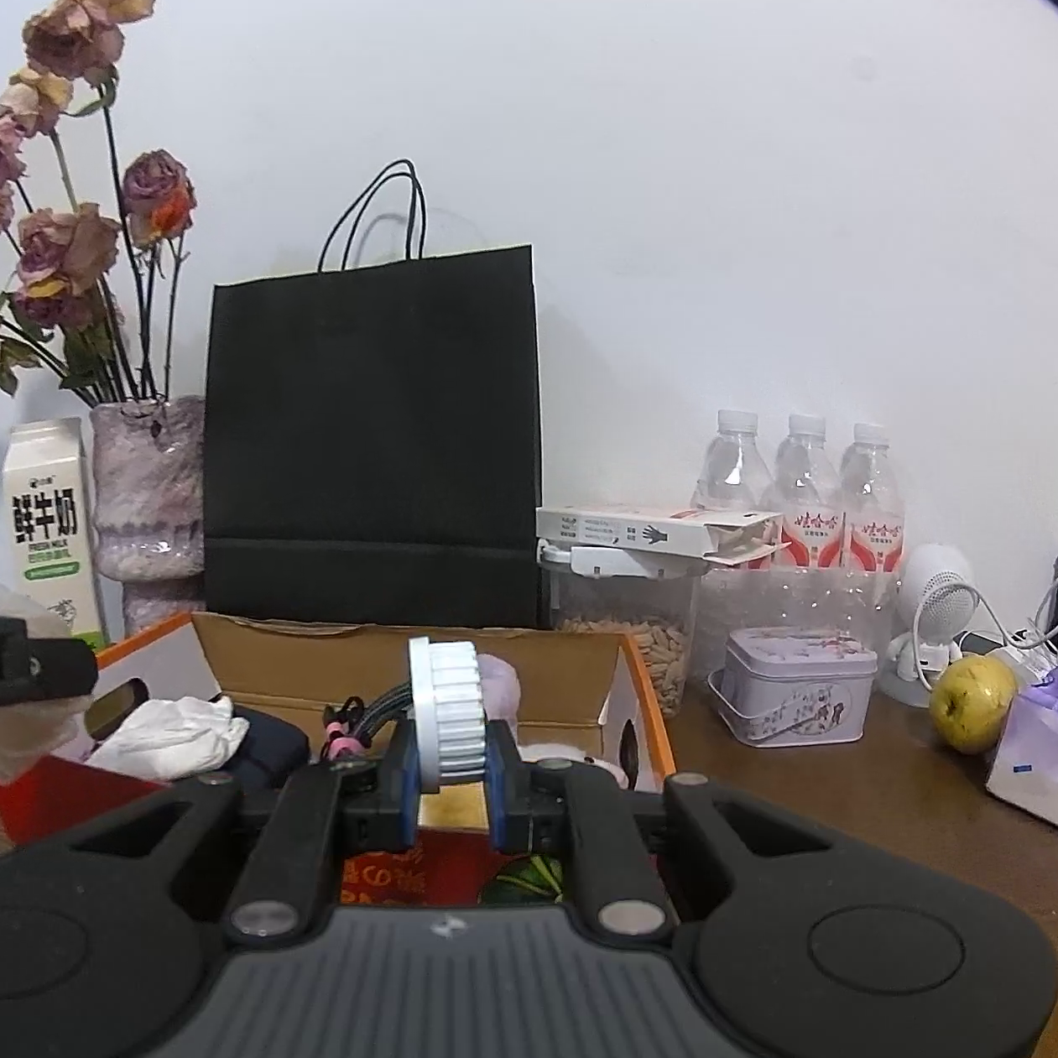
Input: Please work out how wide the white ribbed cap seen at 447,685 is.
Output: 14 mm.
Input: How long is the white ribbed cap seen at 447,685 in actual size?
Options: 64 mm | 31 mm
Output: 31 mm
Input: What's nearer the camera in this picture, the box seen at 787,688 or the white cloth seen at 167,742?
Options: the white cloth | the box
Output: the white cloth
